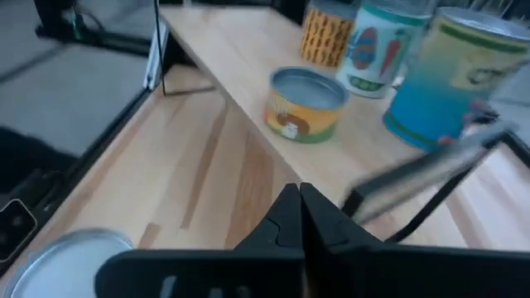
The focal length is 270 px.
Which side of the carrot-label can seen at column 385, row 30, right or left, should a spoon go if it must sit between the carrot-label can seen at column 385, row 30 and the yellow-patterned can seen at column 301, row 114 in the picture?
Left
From the camera's angle, does the yellow-patterned can seen at column 301, row 114 head right if it's pushed at the carrot-label can seen at column 385, row 30?
Yes
